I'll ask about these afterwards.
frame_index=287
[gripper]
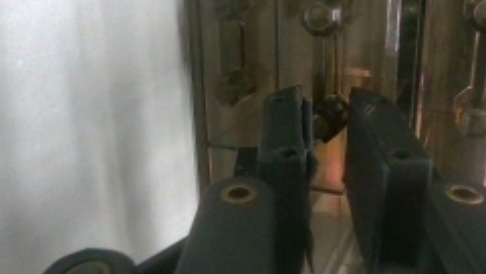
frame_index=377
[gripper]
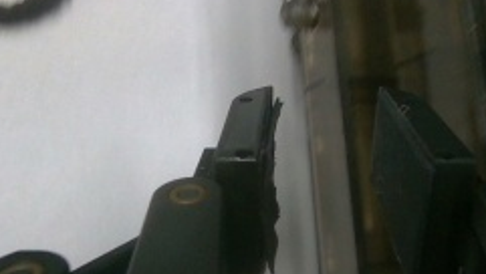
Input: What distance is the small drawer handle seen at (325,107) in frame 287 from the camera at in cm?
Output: It's about 9.9 cm away.
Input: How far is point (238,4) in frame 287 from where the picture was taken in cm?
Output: Close to 10.4 cm.
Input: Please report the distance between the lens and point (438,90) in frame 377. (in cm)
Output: I'd say 9.2 cm.
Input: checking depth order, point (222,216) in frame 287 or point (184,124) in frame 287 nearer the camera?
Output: Point (222,216) in frame 287, by the look of it.
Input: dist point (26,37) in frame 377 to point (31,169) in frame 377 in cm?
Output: That's roughly 5.1 cm.
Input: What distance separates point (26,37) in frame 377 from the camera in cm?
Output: 17.3 cm from the camera.
